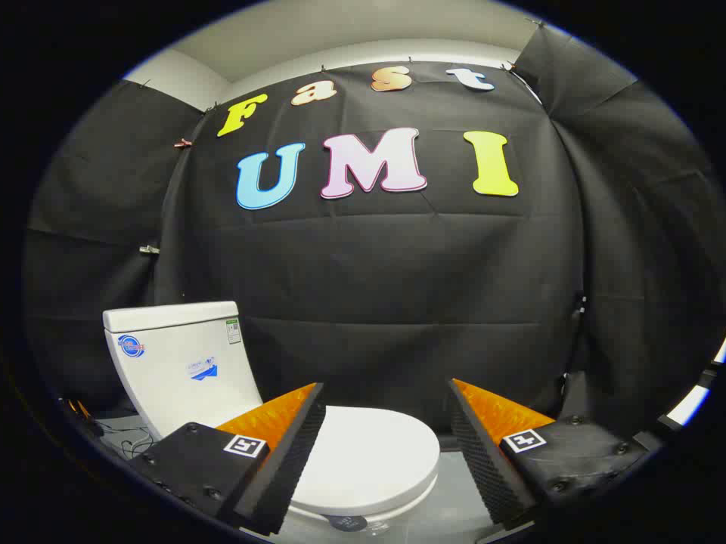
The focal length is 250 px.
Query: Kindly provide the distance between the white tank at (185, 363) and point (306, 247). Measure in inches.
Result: That's roughly 22.1 inches.
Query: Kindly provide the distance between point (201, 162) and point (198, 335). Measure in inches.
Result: That's roughly 44.4 inches.
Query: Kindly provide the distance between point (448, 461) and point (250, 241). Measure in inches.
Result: That's roughly 45.3 inches.
